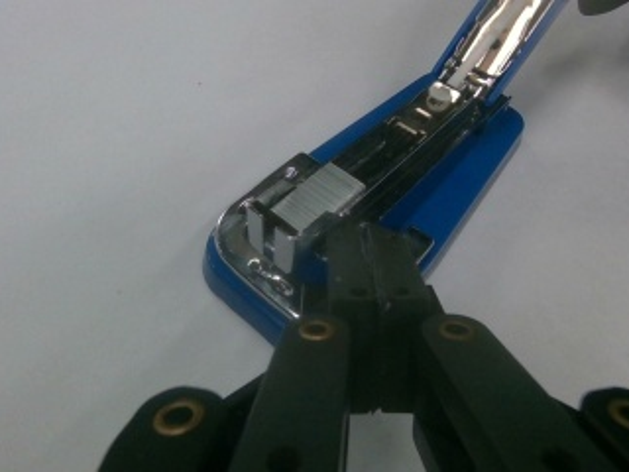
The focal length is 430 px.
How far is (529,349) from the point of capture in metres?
0.12

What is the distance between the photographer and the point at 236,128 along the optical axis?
171mm

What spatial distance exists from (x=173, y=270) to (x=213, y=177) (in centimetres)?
4.0

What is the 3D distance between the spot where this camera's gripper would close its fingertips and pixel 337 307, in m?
0.04

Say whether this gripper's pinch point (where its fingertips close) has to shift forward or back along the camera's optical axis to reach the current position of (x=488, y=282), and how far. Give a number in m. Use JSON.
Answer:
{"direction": "forward", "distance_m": 0.024}

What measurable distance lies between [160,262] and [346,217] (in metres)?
0.07

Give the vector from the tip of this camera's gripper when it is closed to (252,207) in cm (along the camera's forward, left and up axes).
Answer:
(-2.2, 2.4, 1.4)

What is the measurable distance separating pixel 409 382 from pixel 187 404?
3.9cm

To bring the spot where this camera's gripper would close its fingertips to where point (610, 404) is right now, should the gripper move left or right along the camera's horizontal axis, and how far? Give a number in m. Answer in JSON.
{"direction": "right", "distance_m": 0.030}

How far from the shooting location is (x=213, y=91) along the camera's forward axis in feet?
0.60

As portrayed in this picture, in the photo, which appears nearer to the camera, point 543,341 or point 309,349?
point 309,349

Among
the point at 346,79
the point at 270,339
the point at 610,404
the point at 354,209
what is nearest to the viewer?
the point at 610,404

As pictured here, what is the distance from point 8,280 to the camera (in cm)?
12.7

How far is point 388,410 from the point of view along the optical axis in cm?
7.7

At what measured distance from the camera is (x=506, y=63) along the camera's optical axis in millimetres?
148

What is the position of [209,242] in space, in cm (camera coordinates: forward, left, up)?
(12.7, 3.1, -0.2)

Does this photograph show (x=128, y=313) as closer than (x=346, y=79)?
Yes

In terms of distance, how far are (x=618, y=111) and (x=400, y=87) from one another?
10.4 cm

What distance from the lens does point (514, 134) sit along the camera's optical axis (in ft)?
0.55

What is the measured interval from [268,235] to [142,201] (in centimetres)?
7.5

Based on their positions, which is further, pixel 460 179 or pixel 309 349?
pixel 460 179

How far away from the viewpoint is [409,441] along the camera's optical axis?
4.27 inches

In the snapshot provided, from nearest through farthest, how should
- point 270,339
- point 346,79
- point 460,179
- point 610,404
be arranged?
point 610,404 < point 270,339 < point 460,179 < point 346,79

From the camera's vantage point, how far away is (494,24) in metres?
0.15

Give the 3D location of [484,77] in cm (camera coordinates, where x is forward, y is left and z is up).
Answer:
(14.9, -6.0, 5.6)

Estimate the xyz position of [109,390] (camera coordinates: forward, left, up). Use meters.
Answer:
(0.111, 0.053, -0.040)

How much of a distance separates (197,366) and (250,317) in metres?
0.02
